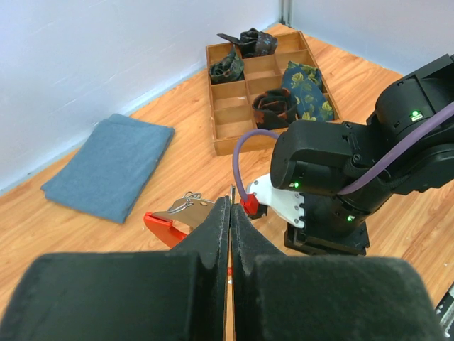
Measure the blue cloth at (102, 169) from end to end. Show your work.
Actual size ≈ 23.6 cm
Edges: (79, 210), (133, 118)
Size in pixels = √((133 - 79)² + (210 - 118)²) = 107 px
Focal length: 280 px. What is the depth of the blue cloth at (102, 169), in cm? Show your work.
Depth = focal length · actual size / size in pixels = 280 · 23.6 / 107 = 61.8 cm
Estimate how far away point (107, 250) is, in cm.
49.4
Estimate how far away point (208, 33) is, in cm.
74.5
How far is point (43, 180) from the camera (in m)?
0.606
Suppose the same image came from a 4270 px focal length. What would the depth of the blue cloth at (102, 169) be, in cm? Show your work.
Depth = focal length · actual size / size in pixels = 4270 · 23.6 / 107 = 941.8 cm
